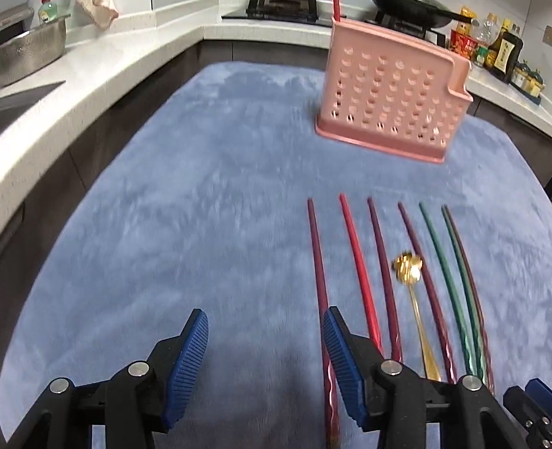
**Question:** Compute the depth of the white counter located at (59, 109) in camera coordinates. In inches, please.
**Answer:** roughly 10.0 inches

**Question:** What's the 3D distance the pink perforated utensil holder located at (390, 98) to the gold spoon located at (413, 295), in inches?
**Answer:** roughly 8.4 inches

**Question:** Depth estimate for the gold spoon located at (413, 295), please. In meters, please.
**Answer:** roughly 0.209 meters

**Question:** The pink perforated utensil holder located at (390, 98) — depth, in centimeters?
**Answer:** roughly 28.2 centimeters

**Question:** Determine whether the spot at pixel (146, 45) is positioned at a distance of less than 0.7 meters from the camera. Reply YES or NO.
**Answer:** YES

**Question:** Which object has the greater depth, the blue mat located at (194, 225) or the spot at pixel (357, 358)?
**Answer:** the blue mat located at (194, 225)

